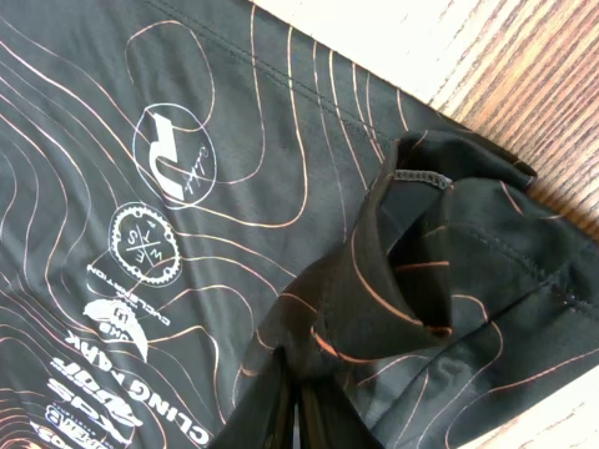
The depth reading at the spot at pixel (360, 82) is 139 mm.
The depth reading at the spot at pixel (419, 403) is 169 mm.
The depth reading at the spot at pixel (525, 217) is 133 mm.
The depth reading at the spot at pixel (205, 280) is 194 mm.
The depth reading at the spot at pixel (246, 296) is 189 mm.
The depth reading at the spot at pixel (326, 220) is 162 mm.
